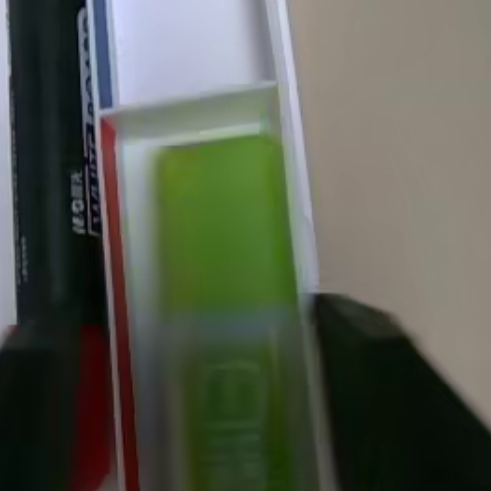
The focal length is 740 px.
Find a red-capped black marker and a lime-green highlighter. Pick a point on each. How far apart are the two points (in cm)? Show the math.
Red-capped black marker: pixel (55, 154), depth ≈ 15.0 cm
Lime-green highlighter: pixel (245, 476), depth ≈ 13.3 cm
Offset in the image plane ≈ 7.1 cm
Depth offset = 15.0 − 13.3 = 1.7 cm
Distance = √(offset in the image plane² + depth offset²) = √(7.1² + 1.7²) = 7.3 cm
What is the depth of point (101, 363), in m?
0.146
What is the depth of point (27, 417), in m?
0.091
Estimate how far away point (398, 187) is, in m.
0.150
